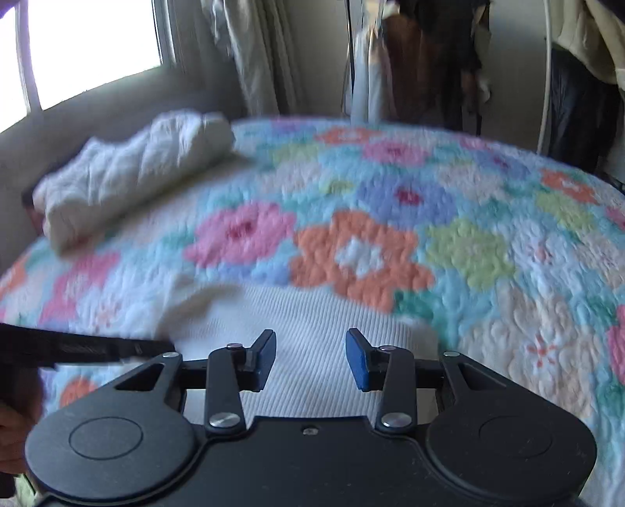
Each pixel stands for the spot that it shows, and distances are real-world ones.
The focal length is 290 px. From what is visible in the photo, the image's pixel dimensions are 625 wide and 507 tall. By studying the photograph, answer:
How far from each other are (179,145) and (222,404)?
2.098 ft

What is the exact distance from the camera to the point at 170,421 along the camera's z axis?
53mm

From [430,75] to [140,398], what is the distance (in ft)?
3.734

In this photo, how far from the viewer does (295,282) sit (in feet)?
0.988

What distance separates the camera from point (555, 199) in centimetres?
39.2

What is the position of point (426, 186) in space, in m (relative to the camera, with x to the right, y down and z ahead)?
(0.193, -0.140, 0.439)

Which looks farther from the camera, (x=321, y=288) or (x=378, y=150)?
(x=378, y=150)

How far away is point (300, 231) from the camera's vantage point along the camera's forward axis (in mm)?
371

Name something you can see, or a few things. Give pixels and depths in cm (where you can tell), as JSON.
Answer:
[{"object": "rolled white quilted blanket", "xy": [129, 171], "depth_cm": 47.6}, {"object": "window", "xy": [90, 42]}]

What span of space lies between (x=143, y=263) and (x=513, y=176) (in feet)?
2.250

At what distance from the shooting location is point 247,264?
33.2 cm

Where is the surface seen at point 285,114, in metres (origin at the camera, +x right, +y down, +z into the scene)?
(-0.116, -0.760, 1.261)

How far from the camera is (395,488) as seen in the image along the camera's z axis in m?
0.039

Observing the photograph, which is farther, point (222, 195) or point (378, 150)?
point (378, 150)

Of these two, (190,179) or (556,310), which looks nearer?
(556,310)

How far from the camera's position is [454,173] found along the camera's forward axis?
0.474 meters

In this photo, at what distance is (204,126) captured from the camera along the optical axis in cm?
54.9

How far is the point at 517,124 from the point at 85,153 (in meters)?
1.449
